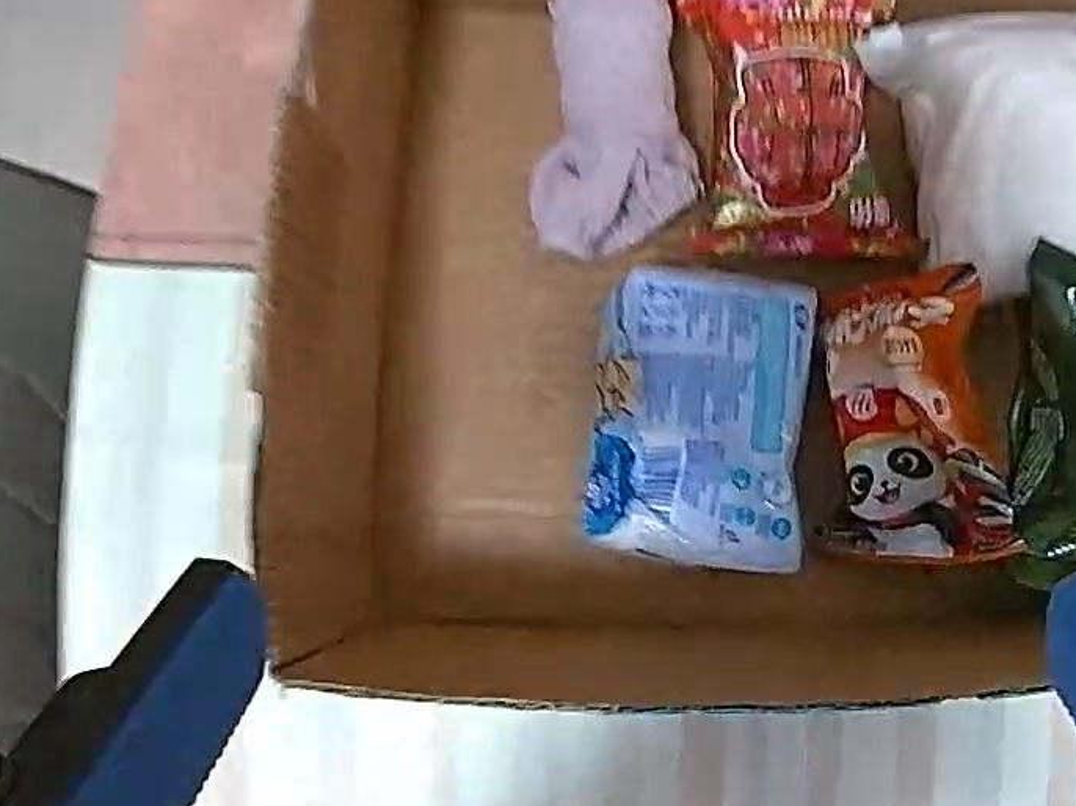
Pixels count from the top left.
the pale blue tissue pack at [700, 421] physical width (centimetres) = 6.6
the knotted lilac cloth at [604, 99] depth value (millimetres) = 313
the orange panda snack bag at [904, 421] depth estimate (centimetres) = 28.7
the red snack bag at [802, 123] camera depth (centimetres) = 32.0
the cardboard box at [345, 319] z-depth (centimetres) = 28.7
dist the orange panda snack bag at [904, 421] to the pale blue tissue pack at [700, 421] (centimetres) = 6.3
